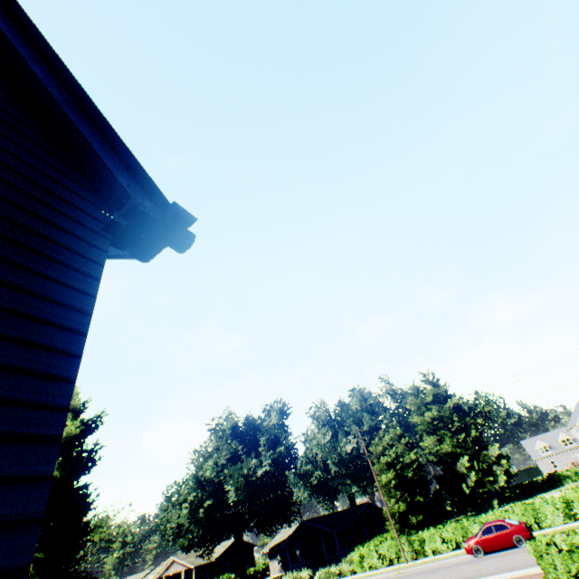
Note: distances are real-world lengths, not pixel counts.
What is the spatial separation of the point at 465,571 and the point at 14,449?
93.1 feet

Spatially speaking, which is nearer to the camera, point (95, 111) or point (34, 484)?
point (34, 484)

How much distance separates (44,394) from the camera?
1572 mm

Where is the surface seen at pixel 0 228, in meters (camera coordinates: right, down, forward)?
(-1.84, -0.39, 1.85)

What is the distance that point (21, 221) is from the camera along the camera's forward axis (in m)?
1.99

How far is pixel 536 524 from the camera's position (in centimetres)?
2423

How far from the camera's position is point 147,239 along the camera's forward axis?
2732mm

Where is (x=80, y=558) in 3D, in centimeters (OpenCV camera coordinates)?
(-1208, 1553, 1670)

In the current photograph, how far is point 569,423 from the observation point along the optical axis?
6856 cm

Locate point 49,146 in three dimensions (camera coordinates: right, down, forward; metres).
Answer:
(-2.13, -1.27, 2.57)

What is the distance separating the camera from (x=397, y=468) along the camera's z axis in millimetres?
44469

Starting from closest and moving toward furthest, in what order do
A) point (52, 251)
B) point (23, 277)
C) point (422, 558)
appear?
point (23, 277) < point (52, 251) < point (422, 558)

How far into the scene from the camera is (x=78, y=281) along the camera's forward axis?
2098mm

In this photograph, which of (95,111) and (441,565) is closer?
(95,111)

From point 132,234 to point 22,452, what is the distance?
1809mm

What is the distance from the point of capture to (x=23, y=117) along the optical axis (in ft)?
8.22

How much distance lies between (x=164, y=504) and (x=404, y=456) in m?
38.4

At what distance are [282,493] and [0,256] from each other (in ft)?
158

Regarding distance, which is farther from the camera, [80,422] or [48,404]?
[80,422]

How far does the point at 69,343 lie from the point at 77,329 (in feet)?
0.38

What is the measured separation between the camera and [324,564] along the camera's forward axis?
43.1 m

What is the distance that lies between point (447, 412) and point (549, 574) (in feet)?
169

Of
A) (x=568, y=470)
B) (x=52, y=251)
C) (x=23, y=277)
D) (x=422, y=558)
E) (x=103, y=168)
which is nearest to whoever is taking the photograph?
(x=23, y=277)
